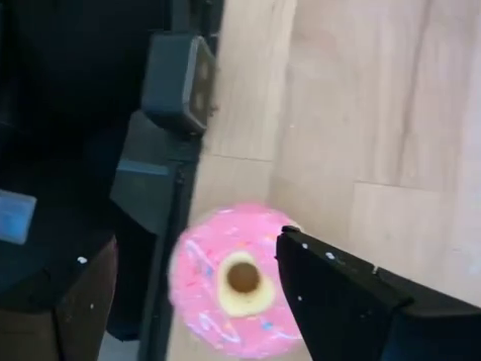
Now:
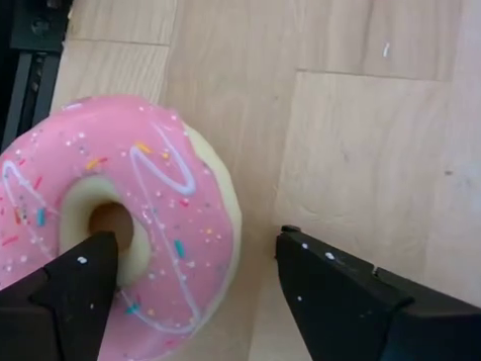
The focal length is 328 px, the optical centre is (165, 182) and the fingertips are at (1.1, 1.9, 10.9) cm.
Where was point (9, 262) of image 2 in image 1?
[191, 297]
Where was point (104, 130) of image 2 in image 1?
[249, 224]
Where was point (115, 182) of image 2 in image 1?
[254, 255]
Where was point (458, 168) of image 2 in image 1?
[462, 247]
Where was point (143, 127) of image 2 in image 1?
[272, 223]
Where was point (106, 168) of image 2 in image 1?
[249, 247]
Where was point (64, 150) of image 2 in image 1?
[224, 236]
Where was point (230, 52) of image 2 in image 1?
[313, 167]
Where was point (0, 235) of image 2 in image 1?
[184, 281]
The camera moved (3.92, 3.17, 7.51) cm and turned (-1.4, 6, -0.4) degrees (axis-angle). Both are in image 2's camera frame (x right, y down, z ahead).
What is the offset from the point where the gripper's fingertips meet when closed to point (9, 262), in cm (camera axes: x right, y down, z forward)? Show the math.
Match in image 1: (191, 297)
Lens distortion: small
With the camera's turn undone = (191, 297) rotated by (1.4, -6, 0.4) degrees = (156, 288)
Disparity in x = 156 - 9 = 147 px
Pixels from centre = 156 - 165 = -9 px
Depth = (focal length * move right - pixels from centre * move ahead) / disparity = (328 * 3.92 - (-9) * 7.51) / 147 = (1285.76 - (-67.59)) / 147 = 1353.35 / 147 = 9.2 cm
Right of the camera = (x - centre x) * depth / focal length = (9 - 165) * 9.2 / 328 = -4.4 cm
Down from the camera = (y - centre y) * depth / focal length = (262 - 182) * 9.2 / 328 = 2.2 cm
Offset = (right, down, depth) - fingertips = (-4.4, 2.2, 9.2) - (1.1, 1.9, 10.9) = (-5.5, 0.3, -1.7) cm
Is that point where the fingertips would close? no
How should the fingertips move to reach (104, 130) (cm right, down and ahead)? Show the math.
Match in image 1: (249, 224)
Lens distortion: small
With the camera's turn undone = (249, 224) rotated by (1.4, -6, 0.4) degrees = (213, 216)
Disparity in x = 213 - 104 = 109 px
Pixels from centre = 213 - 165 = 48 px
Depth = (focal length * move right - pixels from centre * move ahead) / disparity = (328 * 3.92 - 48 * 7.51) / 109 = (1285.76 - 360.48) / 109 = 925.28 / 109 = 8.5 cm
Right of the camera = (x - centre x) * depth / focal length = (104 - 165) * 8.5 / 328 = -1.6 cm
Down from the camera = (y - centre y) * depth / focal length = (130 - 182) * 8.5 / 328 = -1.3 cm
Offset = (right, down, depth) - fingertips = (-1.6, -1.3, 8.5) - (1.1, 1.9, 10.9) = (-2.7, -3.2, -2.4) cm
Is that point where the fingertips would close? no
